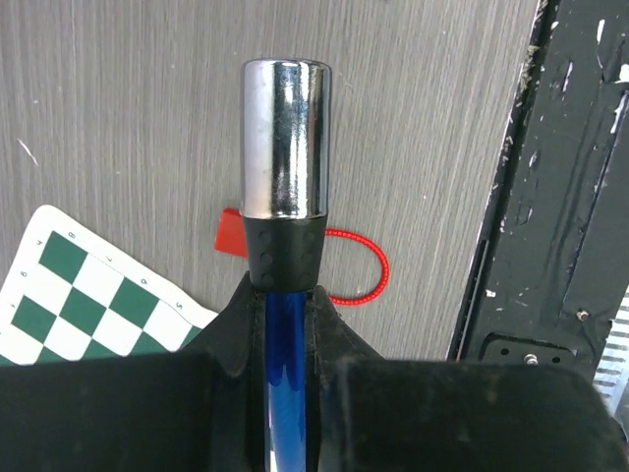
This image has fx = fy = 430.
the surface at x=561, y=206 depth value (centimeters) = 31.8
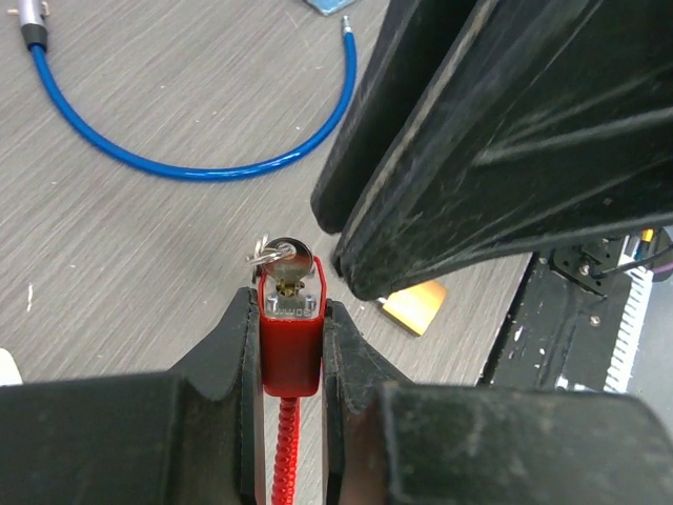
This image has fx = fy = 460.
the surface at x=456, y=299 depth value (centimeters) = 46.5
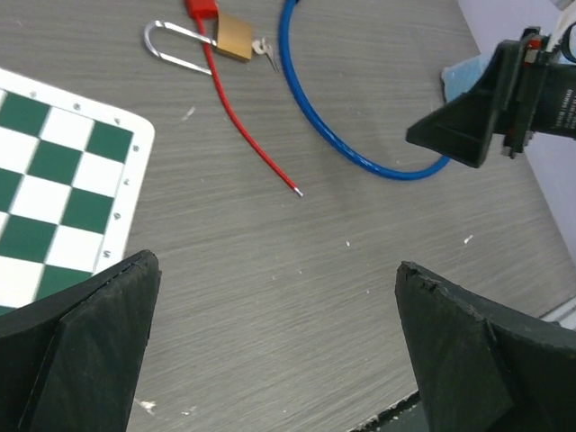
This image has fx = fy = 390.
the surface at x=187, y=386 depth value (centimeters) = 34.3
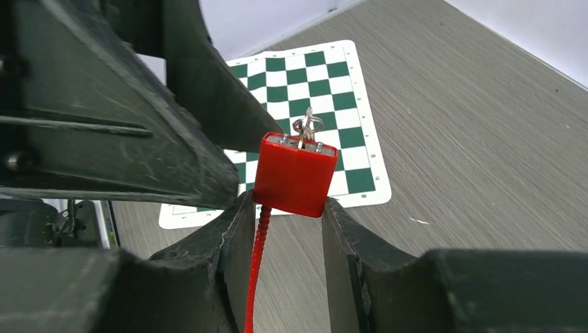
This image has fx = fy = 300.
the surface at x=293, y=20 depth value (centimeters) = 65.9
